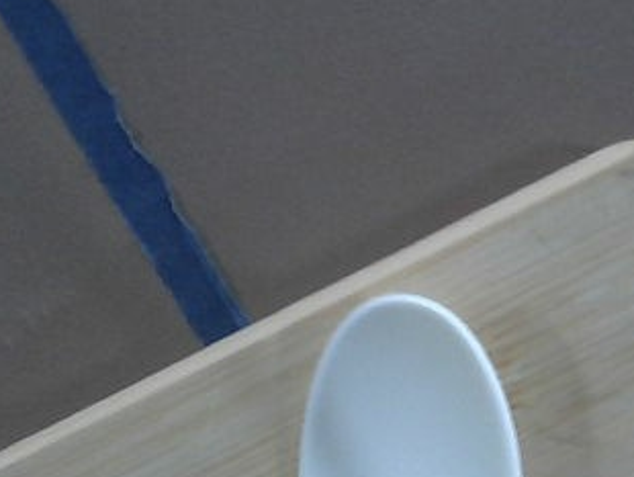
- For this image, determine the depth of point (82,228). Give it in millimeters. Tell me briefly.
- 180 millimetres, roughly.
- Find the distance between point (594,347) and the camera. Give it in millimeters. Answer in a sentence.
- I'd say 168 millimetres.
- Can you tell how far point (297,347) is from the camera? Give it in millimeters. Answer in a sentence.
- I'd say 167 millimetres.
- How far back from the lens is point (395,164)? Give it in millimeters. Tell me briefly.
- 182 millimetres, roughly.
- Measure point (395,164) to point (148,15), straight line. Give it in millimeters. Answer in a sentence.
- That's roughly 54 millimetres.
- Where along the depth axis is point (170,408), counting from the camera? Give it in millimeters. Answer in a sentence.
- It's 167 millimetres away.
